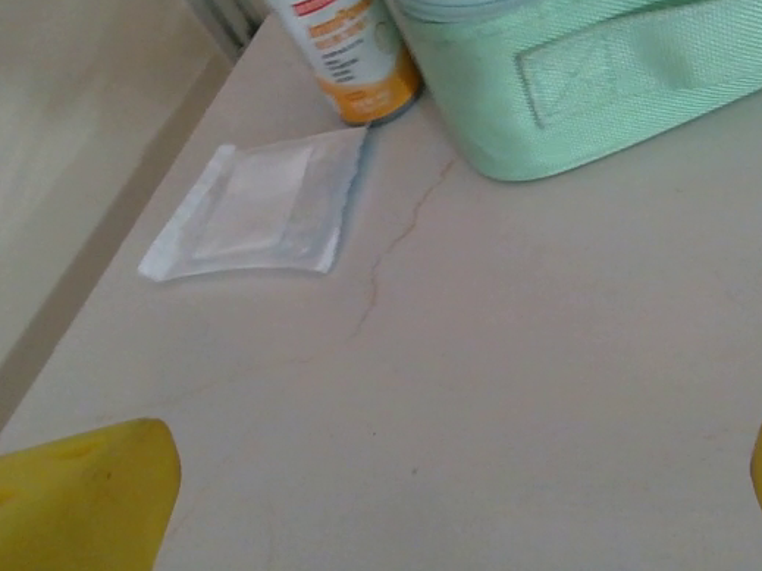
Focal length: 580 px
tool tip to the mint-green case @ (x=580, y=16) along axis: 13.0 cm
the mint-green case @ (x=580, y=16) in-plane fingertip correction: 3.9 cm right, 5.4 cm up
